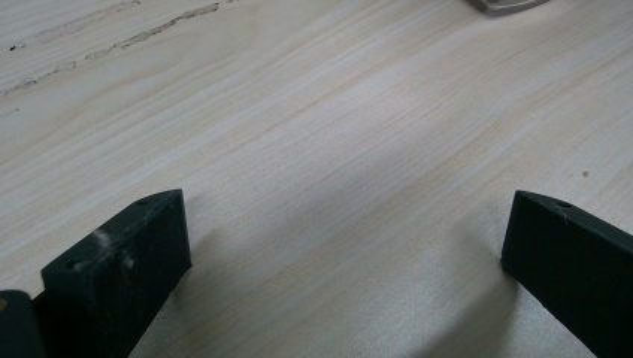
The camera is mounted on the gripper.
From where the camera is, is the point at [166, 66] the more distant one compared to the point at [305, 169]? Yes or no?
Yes.
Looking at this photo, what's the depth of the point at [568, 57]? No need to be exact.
Approx. 13 cm.
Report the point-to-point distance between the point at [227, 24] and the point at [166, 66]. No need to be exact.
Approx. 3 cm.
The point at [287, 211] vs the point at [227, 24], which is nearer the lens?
The point at [287, 211].
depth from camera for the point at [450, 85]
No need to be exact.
Approx. 13 cm.
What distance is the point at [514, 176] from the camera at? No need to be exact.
Approx. 11 cm.
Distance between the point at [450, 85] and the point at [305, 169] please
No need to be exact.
Approx. 7 cm.
